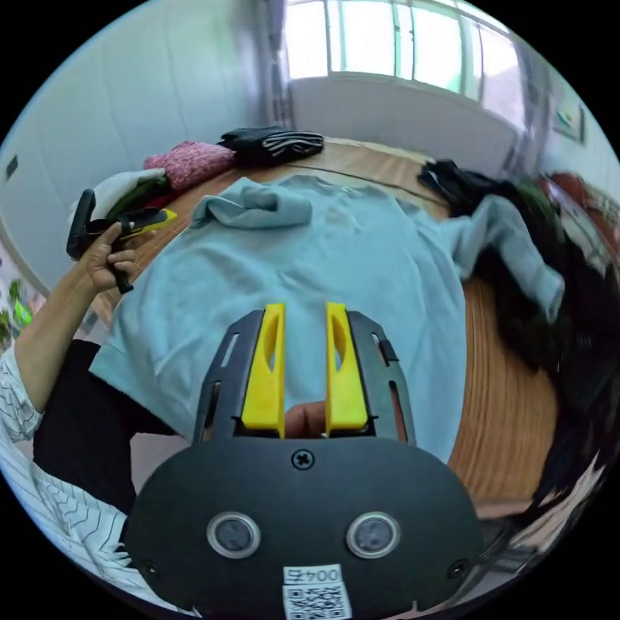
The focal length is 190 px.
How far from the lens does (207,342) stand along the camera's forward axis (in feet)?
0.909

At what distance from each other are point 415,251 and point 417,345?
24.4 cm

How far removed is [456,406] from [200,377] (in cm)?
39.1

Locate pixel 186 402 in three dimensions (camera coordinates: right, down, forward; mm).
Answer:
(-179, 133, 228)

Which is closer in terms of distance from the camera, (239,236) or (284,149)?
(239,236)

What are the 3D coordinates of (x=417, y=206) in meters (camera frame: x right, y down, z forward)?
(0.331, -0.318, 0.496)

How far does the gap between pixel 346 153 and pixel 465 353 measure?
3.820 ft

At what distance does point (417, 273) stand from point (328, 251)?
0.199m

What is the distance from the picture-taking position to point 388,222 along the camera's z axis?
0.472 m

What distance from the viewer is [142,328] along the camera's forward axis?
0.938 feet

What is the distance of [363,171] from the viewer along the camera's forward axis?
70.7cm

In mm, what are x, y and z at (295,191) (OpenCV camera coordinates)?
(-46, -384, 562)

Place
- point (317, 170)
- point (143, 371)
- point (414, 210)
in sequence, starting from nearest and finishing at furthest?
point (143, 371) < point (414, 210) < point (317, 170)

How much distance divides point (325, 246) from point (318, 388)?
29.4 cm

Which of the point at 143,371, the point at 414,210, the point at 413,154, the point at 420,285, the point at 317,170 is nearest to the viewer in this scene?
the point at 143,371

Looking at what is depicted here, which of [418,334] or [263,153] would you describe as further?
[263,153]

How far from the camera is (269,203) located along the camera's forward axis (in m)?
0.423

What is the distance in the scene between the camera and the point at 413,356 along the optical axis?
10.80 inches

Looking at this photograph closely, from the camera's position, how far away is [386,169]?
0.753 m

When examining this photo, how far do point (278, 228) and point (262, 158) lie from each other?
21.88 inches

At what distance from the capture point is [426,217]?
0.477 metres

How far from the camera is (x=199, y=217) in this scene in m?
0.447
